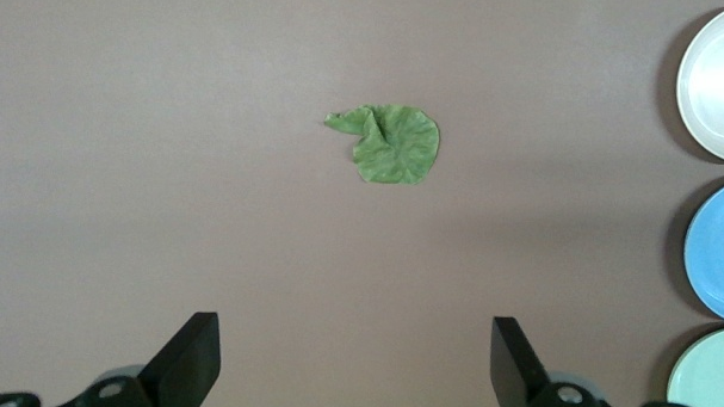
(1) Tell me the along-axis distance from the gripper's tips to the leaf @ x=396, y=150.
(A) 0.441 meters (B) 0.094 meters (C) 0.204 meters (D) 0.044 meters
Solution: A
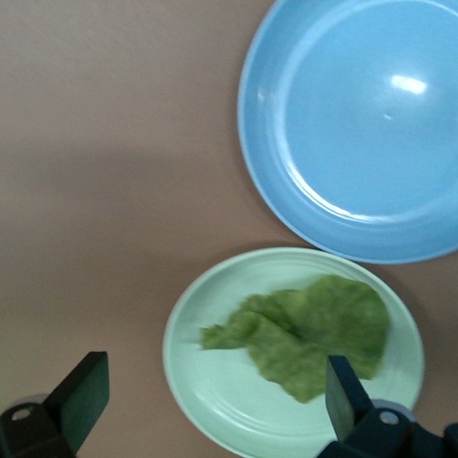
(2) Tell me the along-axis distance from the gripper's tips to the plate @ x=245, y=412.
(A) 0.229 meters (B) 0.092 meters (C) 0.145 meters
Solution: C
